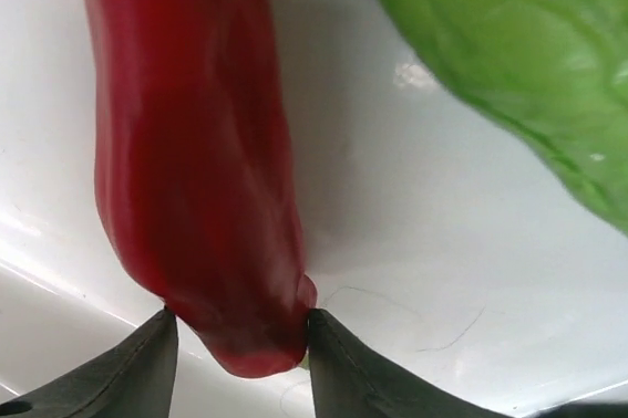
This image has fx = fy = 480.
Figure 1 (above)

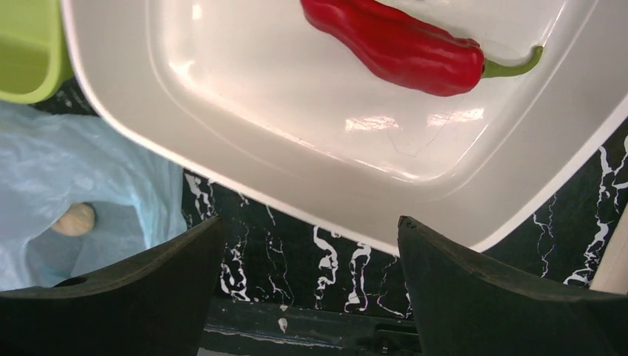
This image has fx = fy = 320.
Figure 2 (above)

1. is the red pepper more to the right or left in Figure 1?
left
